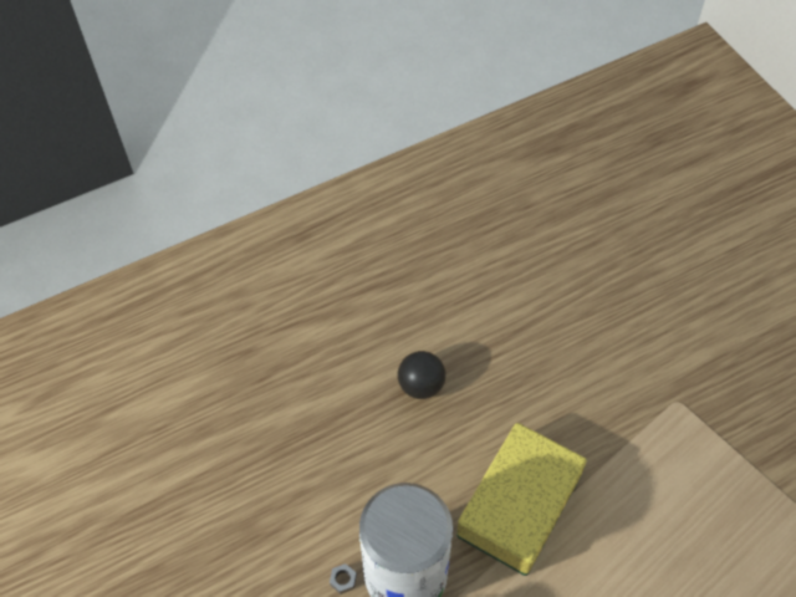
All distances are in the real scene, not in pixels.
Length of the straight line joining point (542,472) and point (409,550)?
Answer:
16.4 cm.
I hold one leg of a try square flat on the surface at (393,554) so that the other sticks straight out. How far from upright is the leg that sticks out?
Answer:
0°.
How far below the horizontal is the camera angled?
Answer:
58°.
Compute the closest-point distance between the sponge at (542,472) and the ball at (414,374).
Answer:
7.3 cm.
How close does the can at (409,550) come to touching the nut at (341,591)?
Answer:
0.7 cm.
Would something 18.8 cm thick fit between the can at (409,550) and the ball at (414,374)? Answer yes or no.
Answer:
No.
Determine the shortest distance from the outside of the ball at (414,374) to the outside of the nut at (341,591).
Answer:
15.4 cm.
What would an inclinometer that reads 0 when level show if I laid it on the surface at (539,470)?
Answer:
0°.
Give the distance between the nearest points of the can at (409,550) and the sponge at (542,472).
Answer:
1.9 cm.
